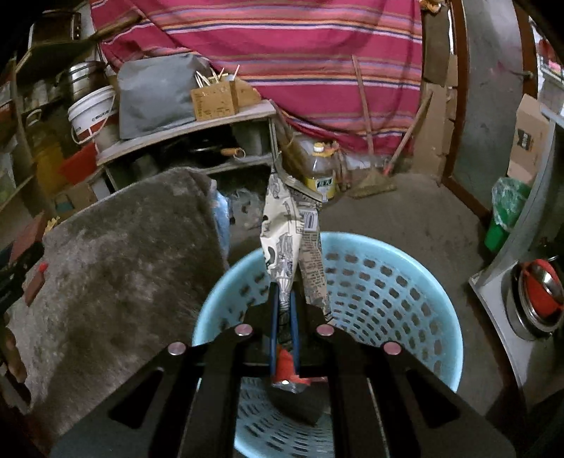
- pixel (252, 334) distance from viewpoint: 7.4 cm
- range pixel (154, 311) to pixel (370, 128): 136.1 cm
- larger camera distance the printed snack wrapper @ (291, 233) or the blue basket @ (388, 282): The blue basket
- sensor-to-bench @ (116, 264) distance: 25.6 cm
